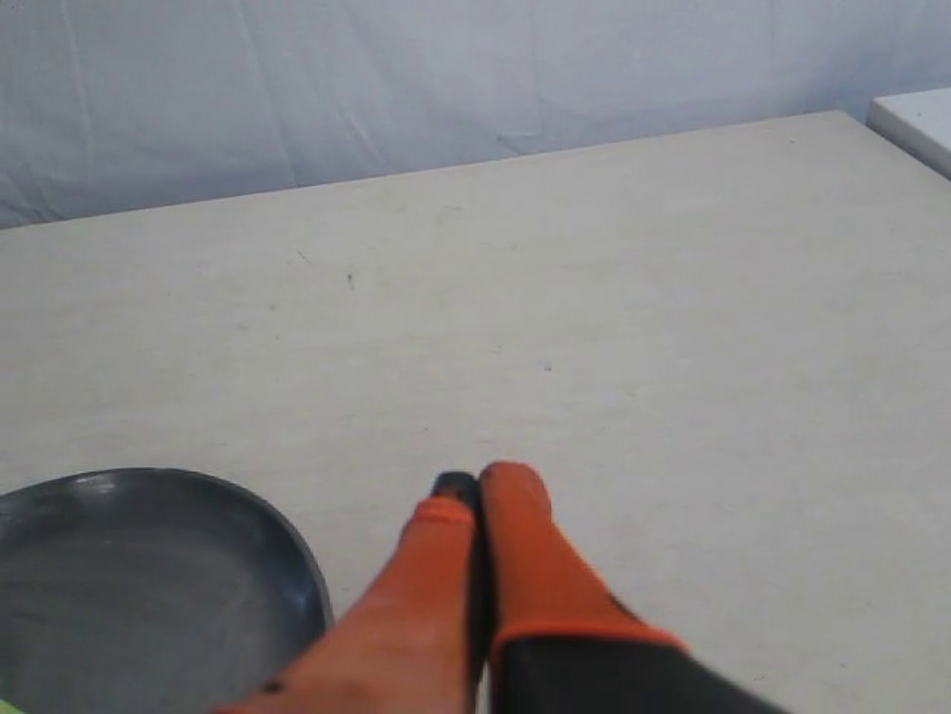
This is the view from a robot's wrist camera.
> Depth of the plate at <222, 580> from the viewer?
33.2 cm
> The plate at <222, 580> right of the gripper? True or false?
false
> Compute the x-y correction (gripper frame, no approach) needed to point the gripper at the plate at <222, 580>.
left: 11.2 cm, down: 15.0 cm
